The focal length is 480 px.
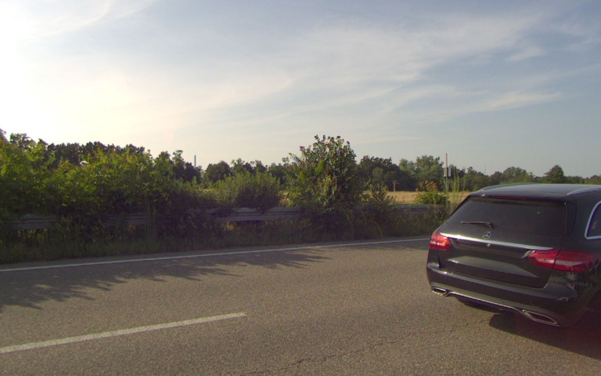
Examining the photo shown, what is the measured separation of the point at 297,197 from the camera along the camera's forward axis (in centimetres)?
1260

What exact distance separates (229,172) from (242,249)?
2909 mm

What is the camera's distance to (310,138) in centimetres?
1333

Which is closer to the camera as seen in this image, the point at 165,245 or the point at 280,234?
the point at 165,245

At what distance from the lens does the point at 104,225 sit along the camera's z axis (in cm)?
919

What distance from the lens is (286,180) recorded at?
39.3ft

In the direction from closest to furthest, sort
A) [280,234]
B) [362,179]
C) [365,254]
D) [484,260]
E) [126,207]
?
1. [484,260]
2. [365,254]
3. [126,207]
4. [280,234]
5. [362,179]

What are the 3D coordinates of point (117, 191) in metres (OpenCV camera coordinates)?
(-3.74, 0.06, 9.42)

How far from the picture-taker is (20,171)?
8534 millimetres

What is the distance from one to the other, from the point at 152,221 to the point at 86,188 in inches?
58.3

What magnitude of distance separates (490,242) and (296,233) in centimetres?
762

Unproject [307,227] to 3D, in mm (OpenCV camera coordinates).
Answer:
(132, 895, 11341)

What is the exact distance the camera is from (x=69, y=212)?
8724 mm

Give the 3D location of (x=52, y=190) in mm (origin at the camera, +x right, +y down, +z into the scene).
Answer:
(-4779, 58, 8752)

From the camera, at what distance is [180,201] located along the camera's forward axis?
10.2m

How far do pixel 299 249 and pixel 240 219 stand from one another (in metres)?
2.31

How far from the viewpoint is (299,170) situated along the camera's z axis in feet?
42.1

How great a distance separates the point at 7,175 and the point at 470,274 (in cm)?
804

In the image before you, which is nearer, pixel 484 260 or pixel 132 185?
pixel 484 260

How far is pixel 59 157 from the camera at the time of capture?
28.2 feet

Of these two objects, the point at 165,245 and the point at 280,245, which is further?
the point at 280,245

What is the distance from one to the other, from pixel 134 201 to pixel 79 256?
2.06 m

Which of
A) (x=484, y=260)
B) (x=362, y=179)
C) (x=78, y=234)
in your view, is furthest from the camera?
(x=362, y=179)
